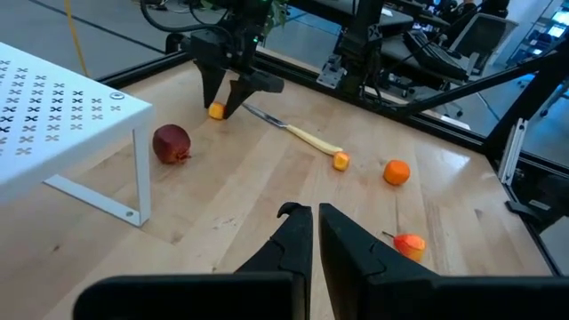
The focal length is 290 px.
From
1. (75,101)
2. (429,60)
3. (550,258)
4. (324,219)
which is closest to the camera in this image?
(324,219)

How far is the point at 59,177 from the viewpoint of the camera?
30.9 cm

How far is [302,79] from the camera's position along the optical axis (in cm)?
71.4

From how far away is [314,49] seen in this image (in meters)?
3.60

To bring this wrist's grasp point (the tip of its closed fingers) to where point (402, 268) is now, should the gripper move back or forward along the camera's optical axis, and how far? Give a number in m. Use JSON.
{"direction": "back", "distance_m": 0.049}

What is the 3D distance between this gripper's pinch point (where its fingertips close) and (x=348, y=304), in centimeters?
4.2

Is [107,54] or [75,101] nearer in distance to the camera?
[75,101]

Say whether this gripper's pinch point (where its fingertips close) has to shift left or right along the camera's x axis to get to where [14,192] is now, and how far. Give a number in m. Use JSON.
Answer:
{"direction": "left", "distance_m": 0.145}

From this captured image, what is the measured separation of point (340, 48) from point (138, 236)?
58.4 centimetres

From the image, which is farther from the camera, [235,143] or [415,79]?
[415,79]

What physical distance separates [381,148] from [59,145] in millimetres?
513

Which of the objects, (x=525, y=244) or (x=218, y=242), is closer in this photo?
(x=218, y=242)

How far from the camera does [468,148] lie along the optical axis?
684 millimetres

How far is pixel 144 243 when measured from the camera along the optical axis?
27.8cm

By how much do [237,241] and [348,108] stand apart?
18.88 inches

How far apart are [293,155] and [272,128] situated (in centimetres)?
7.9

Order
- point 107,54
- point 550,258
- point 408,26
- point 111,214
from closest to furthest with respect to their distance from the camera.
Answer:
point 111,214 → point 550,258 → point 408,26 → point 107,54

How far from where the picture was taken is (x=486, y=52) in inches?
113.24

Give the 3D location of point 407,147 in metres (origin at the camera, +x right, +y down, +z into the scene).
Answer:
(0.254, -0.033, 0.604)

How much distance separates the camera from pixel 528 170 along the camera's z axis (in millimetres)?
667

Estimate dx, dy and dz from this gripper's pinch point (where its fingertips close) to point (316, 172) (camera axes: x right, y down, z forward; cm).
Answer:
(3.5, -0.4, 33.6)

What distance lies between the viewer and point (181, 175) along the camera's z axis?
364 mm

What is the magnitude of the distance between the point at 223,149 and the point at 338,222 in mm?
361

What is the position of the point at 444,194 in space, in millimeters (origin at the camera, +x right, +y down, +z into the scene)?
(274, 54, 495)

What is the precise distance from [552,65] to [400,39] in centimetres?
78.3

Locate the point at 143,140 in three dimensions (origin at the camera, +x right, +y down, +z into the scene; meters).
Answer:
(-0.117, -0.019, 0.235)

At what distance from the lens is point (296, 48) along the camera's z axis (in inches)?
141.83
